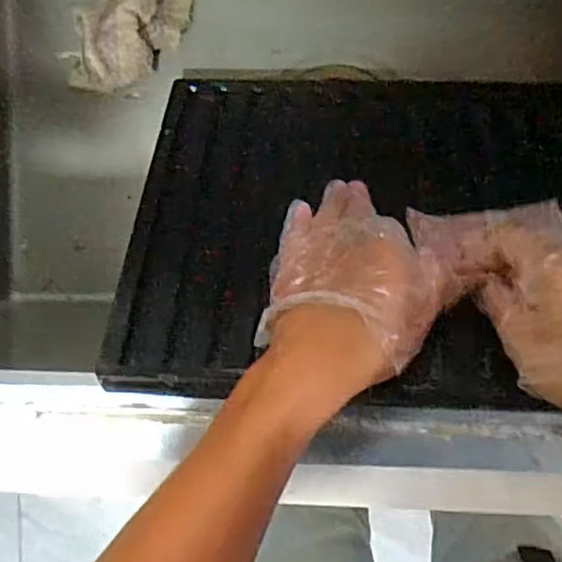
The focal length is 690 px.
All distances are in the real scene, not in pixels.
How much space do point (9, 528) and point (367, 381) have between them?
1.188 m

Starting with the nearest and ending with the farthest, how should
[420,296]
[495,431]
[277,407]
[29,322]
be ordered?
[277,407] → [420,296] → [495,431] → [29,322]

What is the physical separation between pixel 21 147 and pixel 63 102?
6.7 centimetres

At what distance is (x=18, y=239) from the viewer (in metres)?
0.649

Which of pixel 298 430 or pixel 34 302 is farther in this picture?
pixel 34 302

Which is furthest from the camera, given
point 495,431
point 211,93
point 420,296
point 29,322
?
point 29,322

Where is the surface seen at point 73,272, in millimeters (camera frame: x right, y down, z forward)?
(-213, -8, 702)

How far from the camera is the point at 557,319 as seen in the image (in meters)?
0.353

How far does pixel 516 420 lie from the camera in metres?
0.433

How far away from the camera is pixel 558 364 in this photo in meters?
0.345

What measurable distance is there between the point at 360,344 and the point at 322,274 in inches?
2.19

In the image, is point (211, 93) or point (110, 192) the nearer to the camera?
point (211, 93)

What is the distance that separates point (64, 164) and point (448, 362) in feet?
1.439

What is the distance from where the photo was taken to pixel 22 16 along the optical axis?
62.5 cm

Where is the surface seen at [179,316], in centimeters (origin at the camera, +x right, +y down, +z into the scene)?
(-6.6, 2.3, 44.8)

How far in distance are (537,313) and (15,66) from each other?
51.2 centimetres

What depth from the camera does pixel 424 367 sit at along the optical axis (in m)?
0.436

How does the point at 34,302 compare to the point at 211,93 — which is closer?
the point at 211,93

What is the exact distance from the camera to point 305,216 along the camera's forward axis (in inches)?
18.83

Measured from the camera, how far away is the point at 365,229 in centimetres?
41.9

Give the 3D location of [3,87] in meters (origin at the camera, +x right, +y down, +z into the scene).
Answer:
(-0.253, -0.177, 0.618)

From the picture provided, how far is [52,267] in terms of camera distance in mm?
683

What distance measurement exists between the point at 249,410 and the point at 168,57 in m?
0.395
